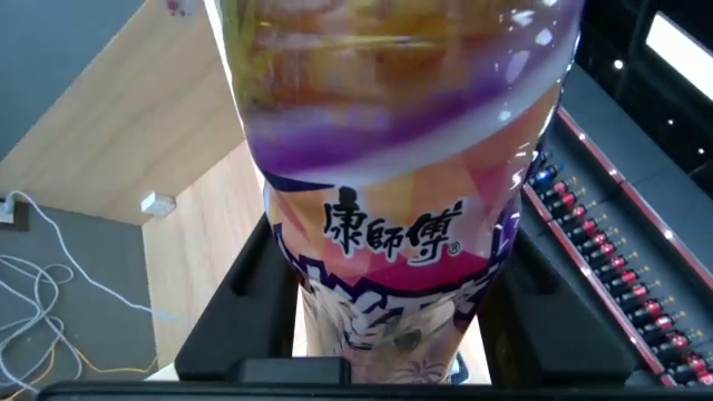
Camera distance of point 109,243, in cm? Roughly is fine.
130cm
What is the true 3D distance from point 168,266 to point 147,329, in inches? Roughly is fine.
8in
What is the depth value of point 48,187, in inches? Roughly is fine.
45in
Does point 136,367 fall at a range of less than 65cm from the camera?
No
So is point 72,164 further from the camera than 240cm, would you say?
No
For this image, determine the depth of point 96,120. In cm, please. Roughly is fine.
102cm
